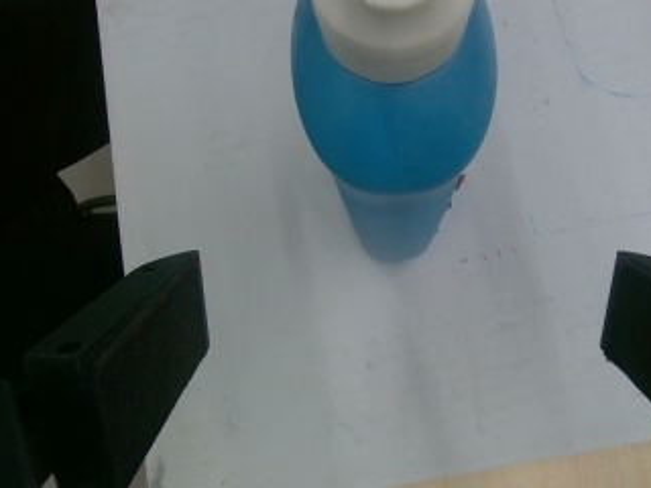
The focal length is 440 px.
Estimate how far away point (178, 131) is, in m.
0.29
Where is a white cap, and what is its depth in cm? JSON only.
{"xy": [393, 37], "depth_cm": 8.0}
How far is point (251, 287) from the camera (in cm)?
26.9
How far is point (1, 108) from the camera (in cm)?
43.7
